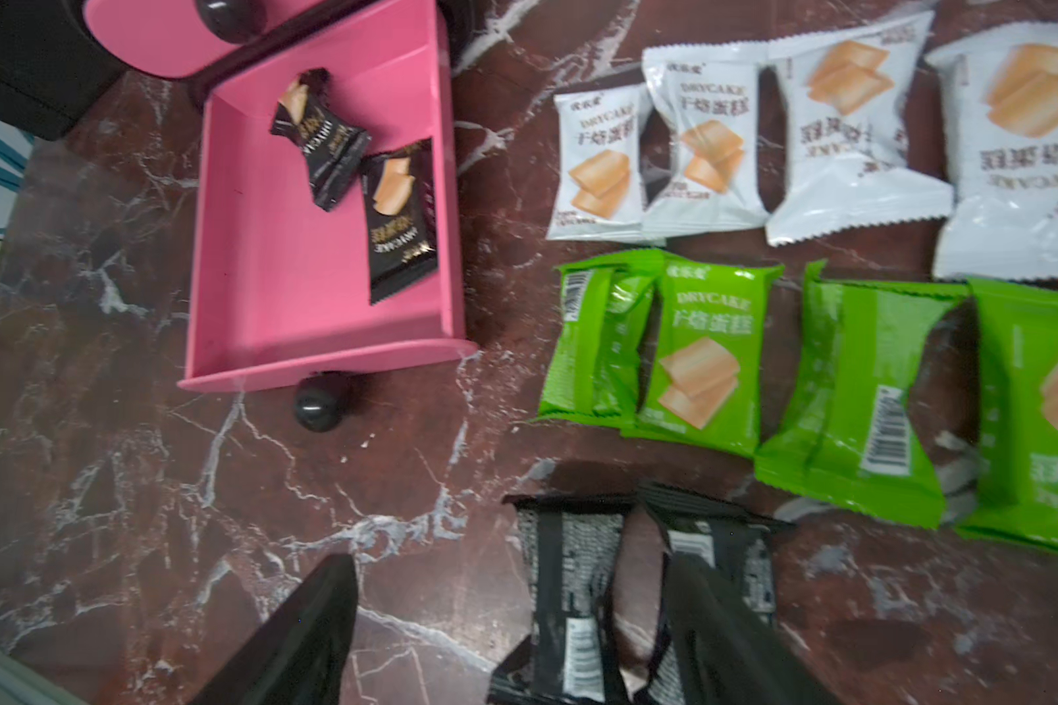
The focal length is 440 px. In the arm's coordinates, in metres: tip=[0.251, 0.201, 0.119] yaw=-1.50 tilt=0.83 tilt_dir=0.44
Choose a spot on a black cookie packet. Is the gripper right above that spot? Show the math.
Black cookie packet: pixel (398, 190)
Going straight down, the gripper lands at: (590, 530)
Gap right in the image ≈ -0.094 m
Gap up in the image ≈ 0.153 m
Image right, in the arm's axes = (cos(yaw), sin(yaw)) = (cos(-1.50), sin(-1.50)) = (0.071, -0.997)
Image up, in the arm's axes = (-sin(yaw), cos(yaw)) = (0.997, 0.071)
Move = gap right × image right + gap up × image up = -0.094 × (0.071, -0.997) + 0.153 × (0.997, 0.071) = (0.146, 0.105) m
New position = tip + move = (0.251, 0.201) + (0.146, 0.105) = (0.397, 0.306) m
Distance to move = √(0.146² + 0.105²) = 0.180 m
Lined up (within 0.02 m)? 0.180 ≥ 0.02, so no
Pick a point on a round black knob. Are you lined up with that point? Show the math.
Round black knob: pixel (227, 1)
Going straight down, the gripper lands at: (590, 530)
Gap right in the image ≈ -0.141 m
Gap up in the image ≈ 0.212 m
Image right, in the arm's axes = (cos(yaw), sin(yaw)) = (cos(-1.50), sin(-1.50)) = (0.071, -0.997)
Image up, in the arm's axes = (-sin(yaw), cos(yaw)) = (0.997, 0.071)
Move = gap right × image right + gap up × image up = -0.141 × (0.071, -0.997) + 0.212 × (0.997, 0.071) = (0.201, 0.156) m
New position = tip + move = (0.251, 0.201) + (0.201, 0.156) = (0.452, 0.357) m
Distance to move = √(0.201² + 0.156²) = 0.254 m
Lined up (within 0.02 m)? 0.254 ≥ 0.02, so no
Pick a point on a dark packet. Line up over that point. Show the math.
Dark packet: pixel (332, 143)
Going straight down, the gripper lands at: (590, 530)
Gap right in the image ≈ -0.137 m
Gap up in the image ≈ 0.186 m
Image right, in the arm's axes = (cos(yaw), sin(yaw)) = (cos(-1.50), sin(-1.50)) = (0.071, -0.997)
Image up, in the arm's axes = (-sin(yaw), cos(yaw)) = (0.997, 0.071)
Move = gap right × image right + gap up × image up = -0.137 × (0.071, -0.997) + 0.186 × (0.997, 0.071) = (0.176, 0.150) m
New position = tip + move = (0.251, 0.201) + (0.176, 0.150) = (0.427, 0.351) m
Distance to move = √(0.176² + 0.150²) = 0.231 m
Lined up before the move (within 0.02 m)? 0.231 ≥ 0.02, so no
